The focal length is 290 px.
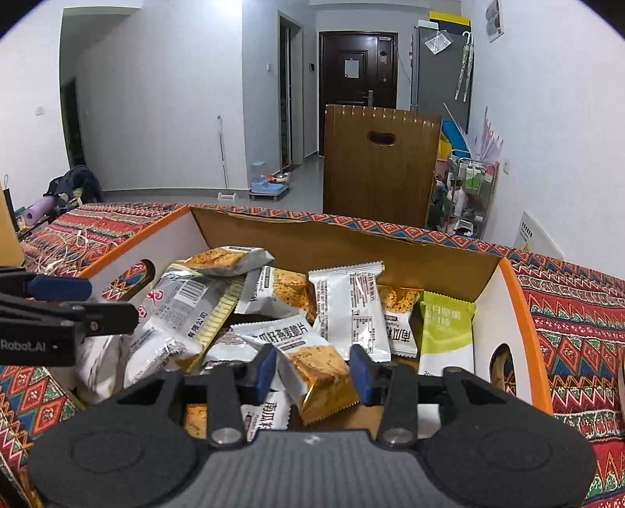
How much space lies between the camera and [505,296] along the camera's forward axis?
7.13 inches

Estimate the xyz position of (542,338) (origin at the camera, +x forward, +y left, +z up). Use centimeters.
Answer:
(21.5, -22.3, -5.5)

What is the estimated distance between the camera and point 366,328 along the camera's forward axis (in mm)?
199

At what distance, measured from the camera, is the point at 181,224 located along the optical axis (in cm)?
28.2

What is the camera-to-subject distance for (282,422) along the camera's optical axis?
0.148m

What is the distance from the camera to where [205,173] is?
2599 mm

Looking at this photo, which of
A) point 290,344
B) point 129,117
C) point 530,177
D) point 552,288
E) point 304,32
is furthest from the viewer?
point 304,32

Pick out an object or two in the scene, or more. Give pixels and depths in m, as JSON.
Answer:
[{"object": "gold-and-white packet", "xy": [316, 371], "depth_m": 0.161}]

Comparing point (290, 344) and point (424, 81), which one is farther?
point (424, 81)

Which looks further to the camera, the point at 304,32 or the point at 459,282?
the point at 304,32

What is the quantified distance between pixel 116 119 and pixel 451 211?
11.923 ft

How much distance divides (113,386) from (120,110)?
371.1 centimetres

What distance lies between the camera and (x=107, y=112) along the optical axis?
2.425 meters

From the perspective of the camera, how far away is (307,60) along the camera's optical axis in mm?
3170

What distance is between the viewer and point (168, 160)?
261.1cm

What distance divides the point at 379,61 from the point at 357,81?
47.2 centimetres

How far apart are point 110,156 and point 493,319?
4094 mm

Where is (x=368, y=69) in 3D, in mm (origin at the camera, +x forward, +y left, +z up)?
(3317, -794, 3075)
